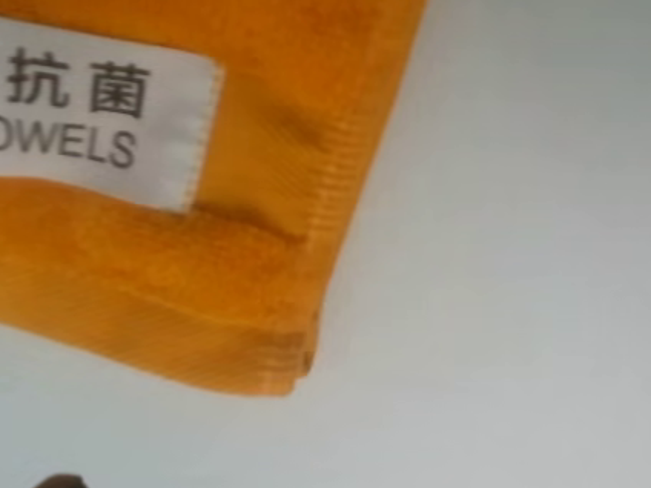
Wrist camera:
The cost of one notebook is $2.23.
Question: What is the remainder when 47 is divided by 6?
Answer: The remainder is 5 when 47 is divided by 6.

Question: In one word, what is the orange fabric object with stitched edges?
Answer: Towel

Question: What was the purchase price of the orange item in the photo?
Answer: The purchase price cannot be determined from the photo.

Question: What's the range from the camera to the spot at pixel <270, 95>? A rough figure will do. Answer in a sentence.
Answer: The distance between the camera and the spot at pixel <270, 95> comes out to 16cm.

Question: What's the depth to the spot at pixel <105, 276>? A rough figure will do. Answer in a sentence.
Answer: The camera is separated from the spot at pixel <105, 276> by 17cm.

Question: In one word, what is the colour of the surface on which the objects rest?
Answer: White

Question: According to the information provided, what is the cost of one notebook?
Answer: It is $2.23.

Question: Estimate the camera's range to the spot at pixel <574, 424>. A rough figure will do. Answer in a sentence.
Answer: From the lens, the spot at pixel <574, 424> is about 18cm away.

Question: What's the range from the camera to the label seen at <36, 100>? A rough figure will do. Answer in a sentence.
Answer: The camera is separated from the label seen at <36, 100> by 16cm.

